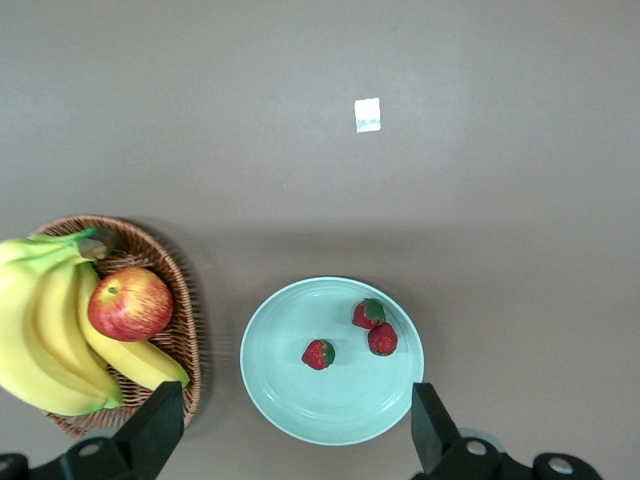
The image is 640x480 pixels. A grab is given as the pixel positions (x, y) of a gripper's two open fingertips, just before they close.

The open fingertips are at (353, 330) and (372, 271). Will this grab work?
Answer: Yes

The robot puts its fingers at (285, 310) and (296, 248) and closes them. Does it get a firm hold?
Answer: No

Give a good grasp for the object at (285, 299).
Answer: [[361, 350], [429, 357]]

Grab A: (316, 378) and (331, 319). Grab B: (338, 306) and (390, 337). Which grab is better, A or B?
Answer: A

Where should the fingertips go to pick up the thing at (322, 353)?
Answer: [[295, 343], [344, 353]]

